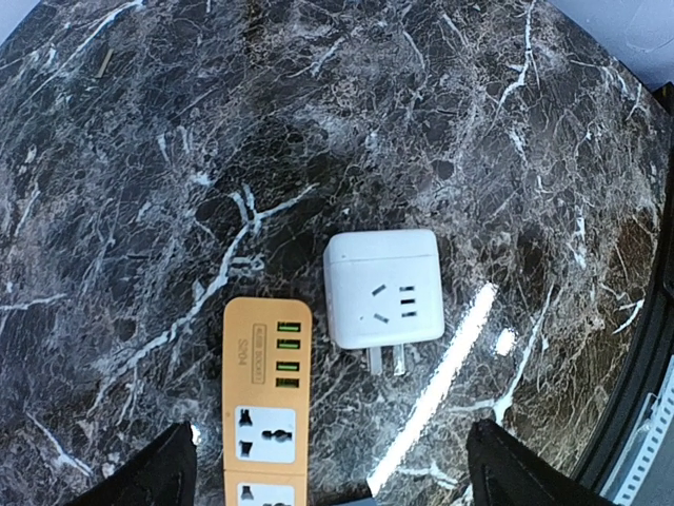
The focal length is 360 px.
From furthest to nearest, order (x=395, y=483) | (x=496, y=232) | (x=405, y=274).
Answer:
(x=496, y=232) > (x=395, y=483) > (x=405, y=274)

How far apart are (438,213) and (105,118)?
262mm

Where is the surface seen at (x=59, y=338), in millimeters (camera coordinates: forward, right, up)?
(207, -195, -61)

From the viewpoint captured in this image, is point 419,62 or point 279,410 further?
point 419,62

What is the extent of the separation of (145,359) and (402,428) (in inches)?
6.98

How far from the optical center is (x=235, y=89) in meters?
0.24

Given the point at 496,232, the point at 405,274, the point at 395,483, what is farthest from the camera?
the point at 496,232

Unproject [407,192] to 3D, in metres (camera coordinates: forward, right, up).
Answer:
(0.243, 0.054, 0.042)

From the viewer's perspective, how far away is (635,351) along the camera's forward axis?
9.55 inches

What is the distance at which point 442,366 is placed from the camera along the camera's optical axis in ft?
0.75

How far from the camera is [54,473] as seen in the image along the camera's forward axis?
0.623 feet

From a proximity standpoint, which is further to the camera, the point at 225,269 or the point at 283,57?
the point at 283,57

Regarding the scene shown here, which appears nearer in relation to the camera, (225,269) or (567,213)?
(225,269)

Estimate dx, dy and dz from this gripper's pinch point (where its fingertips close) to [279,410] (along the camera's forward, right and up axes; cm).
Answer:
(9.5, -2.9, -3.3)

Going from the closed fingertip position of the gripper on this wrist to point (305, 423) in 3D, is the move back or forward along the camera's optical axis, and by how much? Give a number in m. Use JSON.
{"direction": "forward", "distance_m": 0.094}

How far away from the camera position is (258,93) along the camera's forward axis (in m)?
0.24

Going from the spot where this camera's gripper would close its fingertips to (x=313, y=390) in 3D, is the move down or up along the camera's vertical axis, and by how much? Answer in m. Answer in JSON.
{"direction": "down", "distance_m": 0.033}

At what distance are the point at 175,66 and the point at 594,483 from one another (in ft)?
1.68

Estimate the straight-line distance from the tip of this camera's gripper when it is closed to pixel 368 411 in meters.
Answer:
0.14

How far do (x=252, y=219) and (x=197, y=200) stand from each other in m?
0.04

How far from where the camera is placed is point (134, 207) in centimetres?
22.5

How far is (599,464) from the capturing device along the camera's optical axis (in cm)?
22.5

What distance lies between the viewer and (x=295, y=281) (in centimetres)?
22.8

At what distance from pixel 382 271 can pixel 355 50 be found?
0.621 ft

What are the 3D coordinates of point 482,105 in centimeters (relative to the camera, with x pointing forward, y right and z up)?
(26.0, 12.6, 12.1)

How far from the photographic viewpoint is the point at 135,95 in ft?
0.78

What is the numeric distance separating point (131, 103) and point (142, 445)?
0.25 metres
